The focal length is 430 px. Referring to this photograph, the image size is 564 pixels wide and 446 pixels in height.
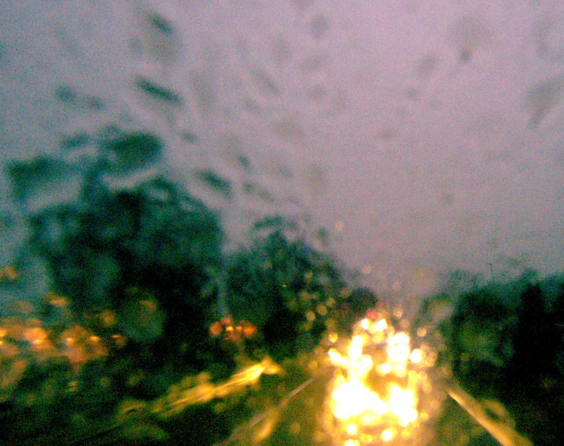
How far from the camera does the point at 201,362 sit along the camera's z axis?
840 inches

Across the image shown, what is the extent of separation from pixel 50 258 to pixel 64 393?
1898 cm

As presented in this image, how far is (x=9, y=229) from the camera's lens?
1154cm

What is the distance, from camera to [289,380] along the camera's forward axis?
13.5 meters

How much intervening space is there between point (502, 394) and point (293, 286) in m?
16.1

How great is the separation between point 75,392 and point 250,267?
12487mm

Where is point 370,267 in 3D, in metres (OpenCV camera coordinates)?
(9.16, 4.34, 43.52)

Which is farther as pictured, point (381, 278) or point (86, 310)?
point (381, 278)

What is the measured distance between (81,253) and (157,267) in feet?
6.48

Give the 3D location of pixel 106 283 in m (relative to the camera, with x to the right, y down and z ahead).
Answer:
(-4.30, 1.59, 11.63)

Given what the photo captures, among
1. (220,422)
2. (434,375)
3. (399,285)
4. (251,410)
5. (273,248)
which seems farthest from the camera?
(399,285)

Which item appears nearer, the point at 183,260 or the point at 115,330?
the point at 115,330

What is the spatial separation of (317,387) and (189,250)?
16.2 ft

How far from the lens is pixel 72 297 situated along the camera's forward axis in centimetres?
1034

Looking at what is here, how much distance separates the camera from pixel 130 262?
10.7 metres

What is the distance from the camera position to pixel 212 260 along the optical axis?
1155cm

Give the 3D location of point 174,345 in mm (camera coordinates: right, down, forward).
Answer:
(-2312, 2650, 9483)

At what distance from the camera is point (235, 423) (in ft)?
24.8

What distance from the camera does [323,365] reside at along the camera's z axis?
17343 mm

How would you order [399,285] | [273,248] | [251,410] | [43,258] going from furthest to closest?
[399,285], [273,248], [43,258], [251,410]

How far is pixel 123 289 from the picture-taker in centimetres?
1038

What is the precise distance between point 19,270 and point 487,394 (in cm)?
1112

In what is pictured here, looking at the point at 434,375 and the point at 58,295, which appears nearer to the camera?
the point at 58,295
